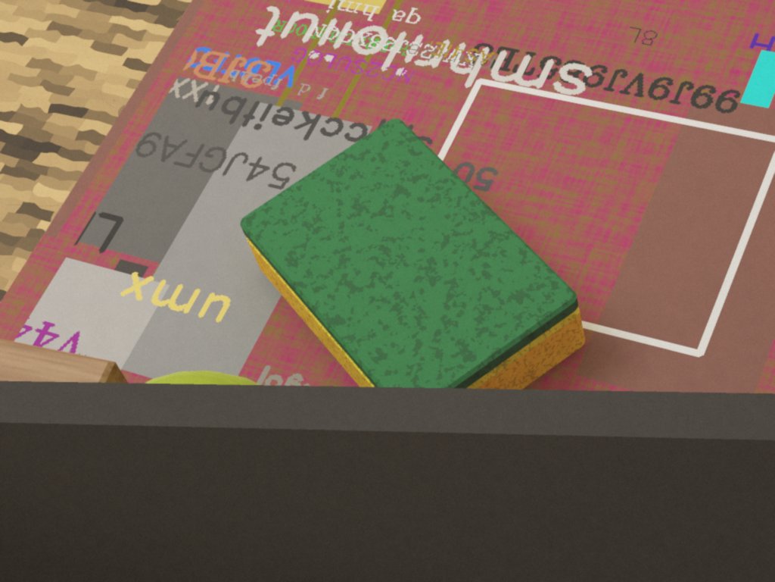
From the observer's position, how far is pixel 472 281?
483 mm

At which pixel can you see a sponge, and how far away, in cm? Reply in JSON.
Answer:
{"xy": [412, 272], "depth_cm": 48.9}

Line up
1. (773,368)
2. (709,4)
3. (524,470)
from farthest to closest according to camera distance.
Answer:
(709,4) > (773,368) > (524,470)

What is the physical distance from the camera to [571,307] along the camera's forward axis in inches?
18.66

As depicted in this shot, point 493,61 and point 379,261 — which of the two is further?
point 493,61

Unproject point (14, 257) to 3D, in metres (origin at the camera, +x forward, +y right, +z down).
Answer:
(1.780, -0.391, -0.035)

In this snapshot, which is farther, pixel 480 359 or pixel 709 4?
pixel 709 4

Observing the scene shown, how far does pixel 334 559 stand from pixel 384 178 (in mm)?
256

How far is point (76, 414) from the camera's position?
24.2 centimetres

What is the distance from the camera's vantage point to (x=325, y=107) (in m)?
0.568

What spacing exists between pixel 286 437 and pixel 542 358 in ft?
0.832

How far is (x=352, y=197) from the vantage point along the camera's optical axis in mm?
510

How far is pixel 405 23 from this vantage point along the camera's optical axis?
58.2 cm

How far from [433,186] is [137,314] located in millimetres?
104

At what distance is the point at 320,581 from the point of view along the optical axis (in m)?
0.275

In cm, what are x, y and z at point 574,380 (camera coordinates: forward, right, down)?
(48.7, 5.4, 2.6)

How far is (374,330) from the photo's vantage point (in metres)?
0.480

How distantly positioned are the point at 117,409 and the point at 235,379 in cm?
20.5
